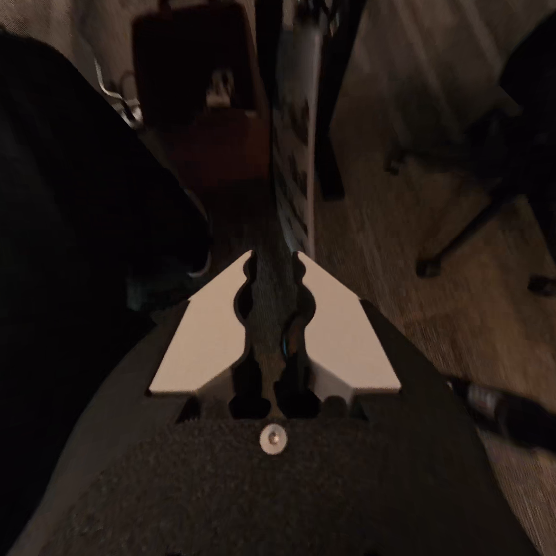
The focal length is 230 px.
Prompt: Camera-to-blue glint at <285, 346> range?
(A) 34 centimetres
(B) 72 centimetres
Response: B

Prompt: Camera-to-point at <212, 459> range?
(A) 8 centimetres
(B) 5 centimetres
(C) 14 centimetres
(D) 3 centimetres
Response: B

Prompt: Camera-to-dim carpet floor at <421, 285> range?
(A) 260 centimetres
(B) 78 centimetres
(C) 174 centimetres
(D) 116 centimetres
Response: B

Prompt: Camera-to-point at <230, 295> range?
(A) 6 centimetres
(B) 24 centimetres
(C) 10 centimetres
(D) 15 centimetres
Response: C

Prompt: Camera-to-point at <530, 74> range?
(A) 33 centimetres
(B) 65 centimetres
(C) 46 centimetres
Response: C

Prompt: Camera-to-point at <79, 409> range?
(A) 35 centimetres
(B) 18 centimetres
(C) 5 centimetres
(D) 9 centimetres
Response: B

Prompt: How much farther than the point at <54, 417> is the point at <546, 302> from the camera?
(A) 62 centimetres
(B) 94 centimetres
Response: A

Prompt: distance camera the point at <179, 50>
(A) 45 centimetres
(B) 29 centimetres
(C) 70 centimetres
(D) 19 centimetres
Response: C

